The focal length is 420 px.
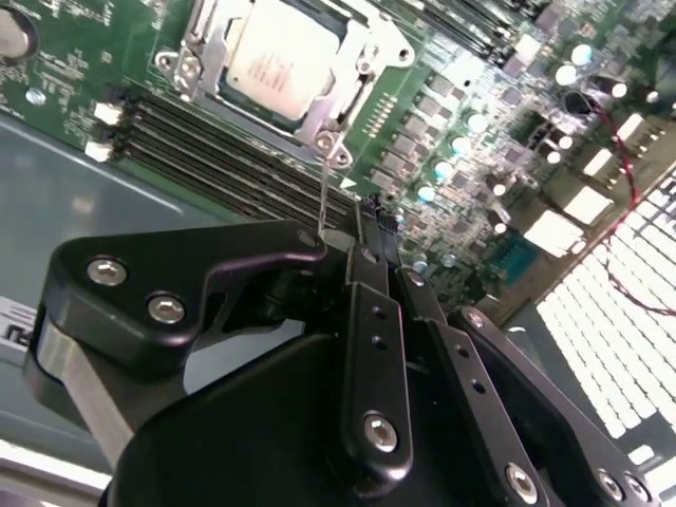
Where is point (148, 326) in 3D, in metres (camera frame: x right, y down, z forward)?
(-0.030, 0.012, 0.065)

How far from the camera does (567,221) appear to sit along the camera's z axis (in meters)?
0.193

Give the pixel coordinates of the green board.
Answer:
(465, 127)

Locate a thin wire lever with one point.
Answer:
(322, 185)

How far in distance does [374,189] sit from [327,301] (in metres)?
0.120

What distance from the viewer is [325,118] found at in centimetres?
19.8

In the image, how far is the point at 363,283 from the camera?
0.106 meters

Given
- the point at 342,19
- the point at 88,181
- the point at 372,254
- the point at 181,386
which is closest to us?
the point at 181,386

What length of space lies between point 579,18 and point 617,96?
0.037m

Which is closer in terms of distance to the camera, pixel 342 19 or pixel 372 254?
pixel 372 254

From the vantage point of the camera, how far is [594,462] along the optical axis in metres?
0.080

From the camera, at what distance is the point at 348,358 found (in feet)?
0.250

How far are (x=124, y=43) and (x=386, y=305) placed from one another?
179 millimetres

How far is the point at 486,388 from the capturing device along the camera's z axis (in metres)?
0.085

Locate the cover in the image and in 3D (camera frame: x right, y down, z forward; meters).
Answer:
[212, 53], at (-0.055, -0.087, 0.183)

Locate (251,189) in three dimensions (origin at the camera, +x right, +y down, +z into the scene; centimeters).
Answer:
(-4.5, -3.3, 22.1)

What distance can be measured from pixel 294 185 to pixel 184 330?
0.158 meters

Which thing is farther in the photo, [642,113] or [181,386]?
[642,113]

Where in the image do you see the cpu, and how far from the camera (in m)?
[277, 58], 0.182 m

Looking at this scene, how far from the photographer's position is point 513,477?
6.5 cm

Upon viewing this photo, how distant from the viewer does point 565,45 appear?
182 mm
